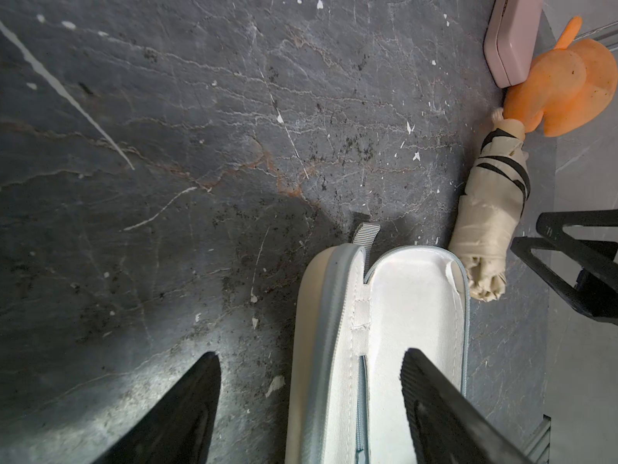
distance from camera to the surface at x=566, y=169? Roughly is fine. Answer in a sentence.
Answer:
The depth is 22 in.
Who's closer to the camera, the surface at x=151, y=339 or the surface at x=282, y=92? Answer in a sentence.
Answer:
Pretty sure it's the surface at x=151, y=339.
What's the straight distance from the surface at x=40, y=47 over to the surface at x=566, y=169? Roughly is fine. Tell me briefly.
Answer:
~32 in
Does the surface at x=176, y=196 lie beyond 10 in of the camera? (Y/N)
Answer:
N
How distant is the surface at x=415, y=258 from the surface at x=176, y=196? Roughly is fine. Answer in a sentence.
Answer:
The distance is about 6 in.
